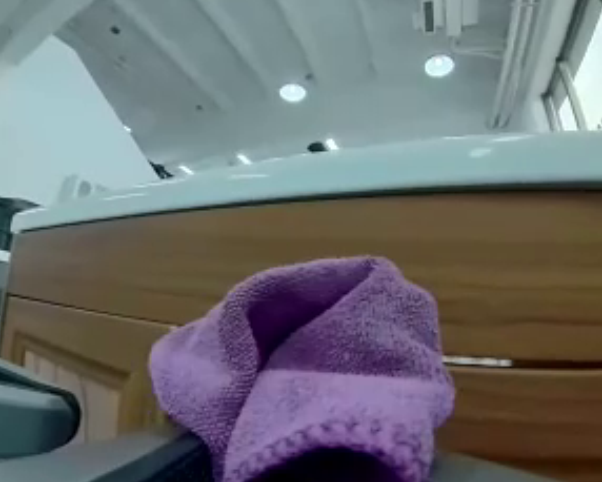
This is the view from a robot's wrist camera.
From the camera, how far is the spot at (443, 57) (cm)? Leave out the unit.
517.4
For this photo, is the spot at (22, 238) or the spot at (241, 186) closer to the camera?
spot at (241, 186)
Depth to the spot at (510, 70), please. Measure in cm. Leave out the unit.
482.1
